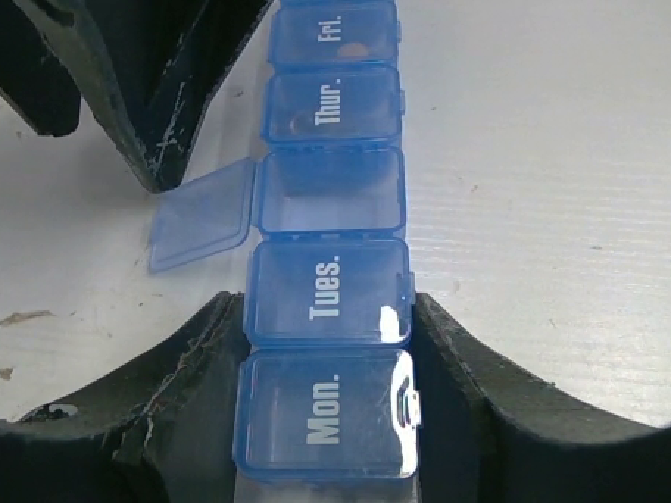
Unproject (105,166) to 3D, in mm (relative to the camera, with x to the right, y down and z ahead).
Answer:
(-76, -28, 188)

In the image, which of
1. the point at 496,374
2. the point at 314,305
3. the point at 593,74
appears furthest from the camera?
the point at 593,74

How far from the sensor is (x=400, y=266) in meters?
0.137

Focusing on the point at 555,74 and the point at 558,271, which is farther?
the point at 555,74

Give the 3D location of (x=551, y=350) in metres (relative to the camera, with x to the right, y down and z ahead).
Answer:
(0.055, 0.026, 0.149)

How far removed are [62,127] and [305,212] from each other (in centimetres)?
9.0

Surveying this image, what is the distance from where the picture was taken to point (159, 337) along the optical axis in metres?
0.159

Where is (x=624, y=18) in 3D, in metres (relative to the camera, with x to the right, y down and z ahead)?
(0.101, -0.081, 0.199)

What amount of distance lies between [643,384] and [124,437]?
0.129 m

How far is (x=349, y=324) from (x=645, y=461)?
9.1 cm

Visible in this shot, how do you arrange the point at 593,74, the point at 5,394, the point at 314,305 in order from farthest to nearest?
the point at 593,74 > the point at 5,394 > the point at 314,305

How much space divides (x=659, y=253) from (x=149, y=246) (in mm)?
146

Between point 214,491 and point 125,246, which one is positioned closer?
point 214,491

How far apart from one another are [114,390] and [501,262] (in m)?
0.111

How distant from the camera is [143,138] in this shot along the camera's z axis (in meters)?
0.143

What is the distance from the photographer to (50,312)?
165mm

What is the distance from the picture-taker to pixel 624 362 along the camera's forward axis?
0.146 meters

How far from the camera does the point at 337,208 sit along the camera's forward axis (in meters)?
0.148

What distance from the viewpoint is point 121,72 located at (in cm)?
12.6

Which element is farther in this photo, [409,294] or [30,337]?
[30,337]

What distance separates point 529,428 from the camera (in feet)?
0.216

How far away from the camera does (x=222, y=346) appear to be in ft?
0.361

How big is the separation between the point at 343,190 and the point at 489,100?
69 mm
